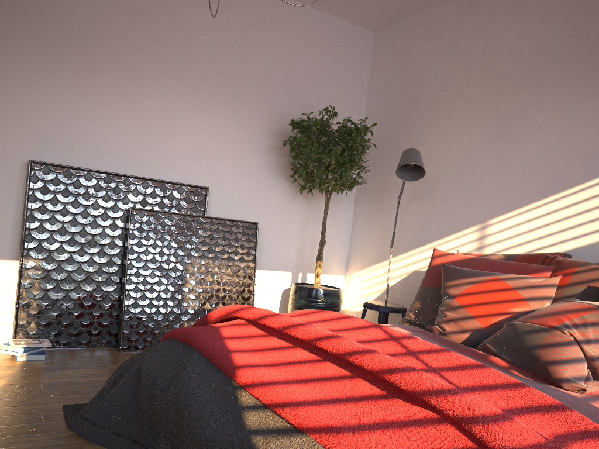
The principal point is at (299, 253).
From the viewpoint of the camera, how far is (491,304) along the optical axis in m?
2.58

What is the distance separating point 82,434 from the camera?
7.18ft

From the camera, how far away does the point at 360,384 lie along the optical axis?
1540 mm

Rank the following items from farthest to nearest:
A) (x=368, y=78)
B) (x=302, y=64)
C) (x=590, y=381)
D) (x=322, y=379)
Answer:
(x=368, y=78)
(x=302, y=64)
(x=590, y=381)
(x=322, y=379)

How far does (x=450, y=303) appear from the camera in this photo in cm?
269

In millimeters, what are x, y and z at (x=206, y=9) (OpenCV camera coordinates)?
(-718, -1873, 3985)

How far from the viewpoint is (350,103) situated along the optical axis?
4.77 m

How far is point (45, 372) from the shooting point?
300 centimetres

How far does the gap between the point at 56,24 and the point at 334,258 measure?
113 inches

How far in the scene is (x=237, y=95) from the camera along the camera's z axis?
13.7ft

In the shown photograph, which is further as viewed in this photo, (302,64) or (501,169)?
(302,64)

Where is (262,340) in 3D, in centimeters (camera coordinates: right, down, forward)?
(-14, 34, 200)

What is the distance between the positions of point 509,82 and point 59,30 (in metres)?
3.06

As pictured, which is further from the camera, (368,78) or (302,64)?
(368,78)

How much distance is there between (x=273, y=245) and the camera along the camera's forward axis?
176 inches

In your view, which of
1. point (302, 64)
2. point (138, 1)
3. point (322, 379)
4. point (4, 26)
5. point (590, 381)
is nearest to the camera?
point (322, 379)

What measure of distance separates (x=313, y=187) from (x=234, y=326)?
2402 millimetres

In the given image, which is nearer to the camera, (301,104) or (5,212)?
(5,212)

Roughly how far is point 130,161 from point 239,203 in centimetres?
93

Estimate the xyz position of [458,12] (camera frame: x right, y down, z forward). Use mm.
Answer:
(1221, -1843, 3969)

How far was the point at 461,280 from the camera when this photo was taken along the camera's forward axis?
9.11 feet

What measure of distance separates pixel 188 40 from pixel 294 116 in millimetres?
1055

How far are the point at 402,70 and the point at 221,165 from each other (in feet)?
5.81
